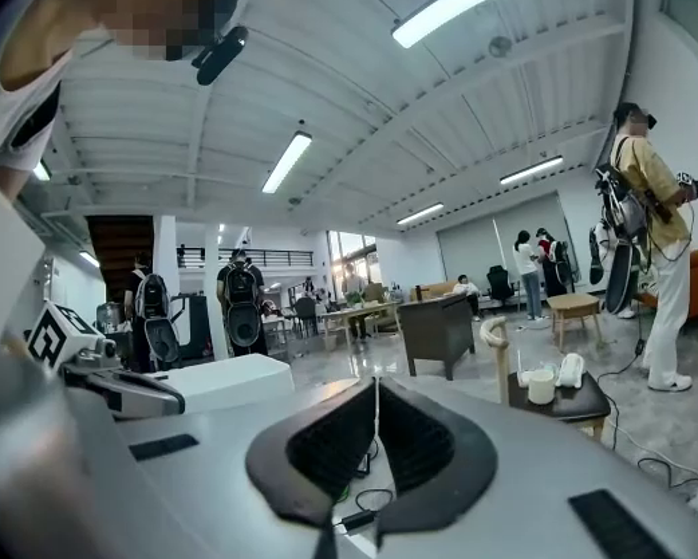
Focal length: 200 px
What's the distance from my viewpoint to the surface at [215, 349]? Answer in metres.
The depth is 2.855 m.
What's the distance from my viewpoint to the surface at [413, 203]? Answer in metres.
The depth is 4.187 m.
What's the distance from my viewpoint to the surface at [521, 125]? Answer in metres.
The depth is 1.872 m.
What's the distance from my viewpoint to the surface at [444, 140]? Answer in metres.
The depth is 2.369 m.
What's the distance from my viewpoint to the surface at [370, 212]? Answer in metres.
The depth is 4.560 m.
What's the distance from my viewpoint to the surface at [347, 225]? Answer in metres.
The depth is 4.642 m.
